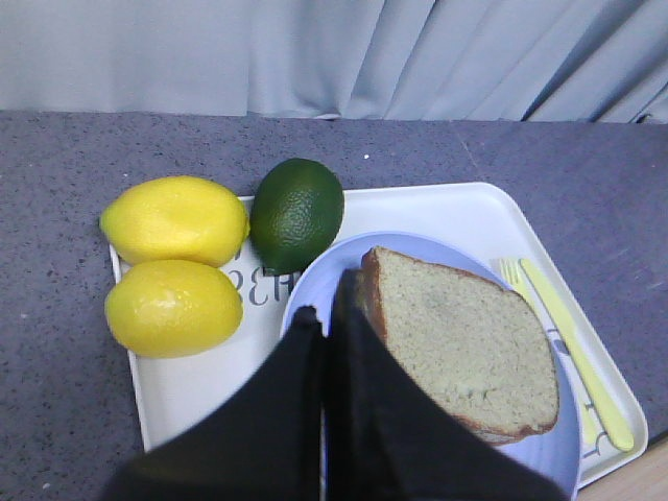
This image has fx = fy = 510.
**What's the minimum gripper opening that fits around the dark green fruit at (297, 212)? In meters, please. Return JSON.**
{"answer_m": 0.063}

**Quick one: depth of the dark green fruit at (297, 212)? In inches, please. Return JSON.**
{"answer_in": 13.3}

